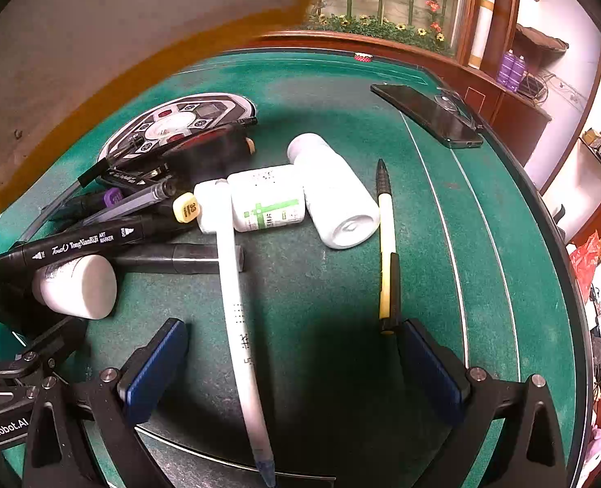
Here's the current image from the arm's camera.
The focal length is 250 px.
(1) hey which is further back, the spot at (403, 57) or the spot at (360, 132)
Solution: The spot at (403, 57)
(2) Find out if the art marker seen at (83, 246) is farther than 20 centimetres from the camera
True or false?
Solution: False
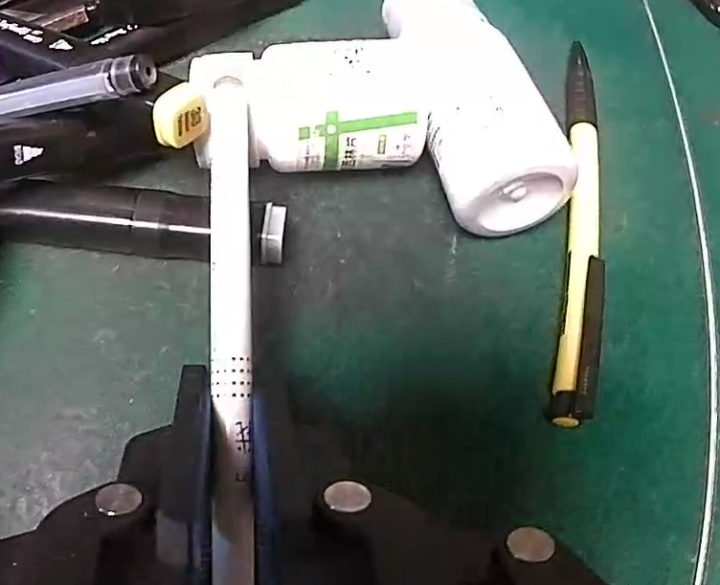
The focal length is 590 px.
(3) hey which is further back, the long white pen seen at (234, 271) or the spot at (448, 277)
Solution: The spot at (448, 277)
(4) Find out if the yellow-and-black pen seen at (576, 245) is farther than 20 centimetres from the camera
True or false?
Solution: False
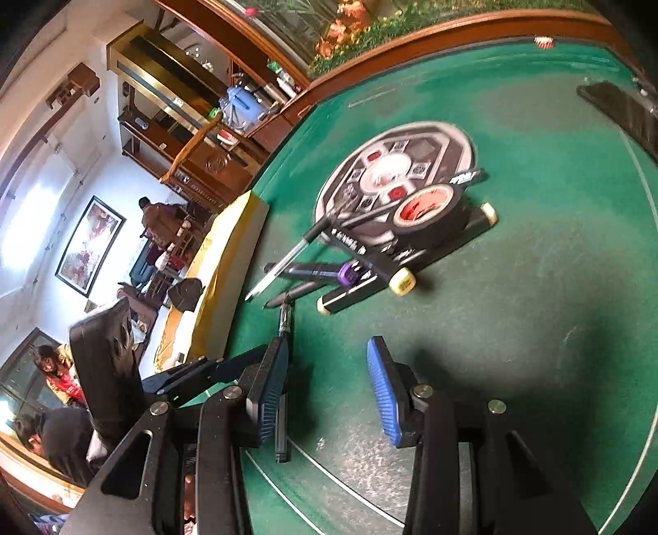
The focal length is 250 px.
(5) hey which is further back, the tape roll seen at (428, 210) or the held pen seen at (283, 329)
Solution: The held pen
(6) Find out if the spot at (369, 182) is farther than 70 centimetres from the camera
True or false?
Solution: False
